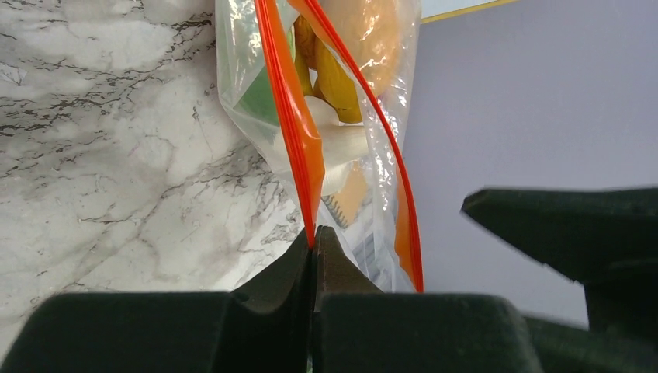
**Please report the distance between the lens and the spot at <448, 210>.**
62.8 centimeters

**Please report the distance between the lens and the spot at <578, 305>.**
56.1 centimeters

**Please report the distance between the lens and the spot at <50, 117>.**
16.5 centimeters

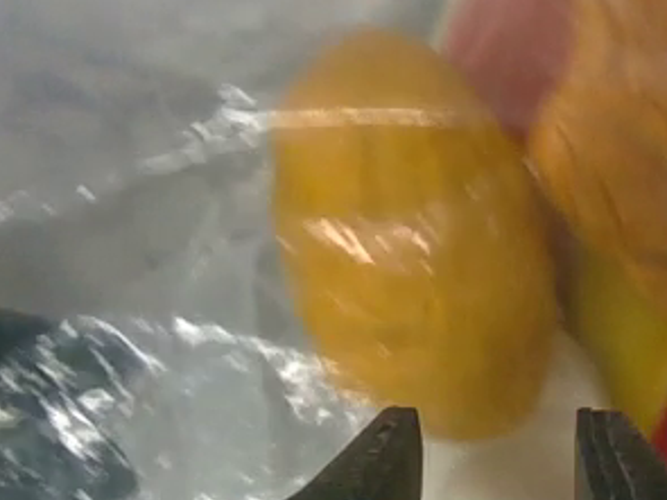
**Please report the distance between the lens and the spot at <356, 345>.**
20.4 centimeters

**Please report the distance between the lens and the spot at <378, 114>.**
20.1 centimeters

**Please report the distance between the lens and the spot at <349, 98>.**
20.5 centimeters

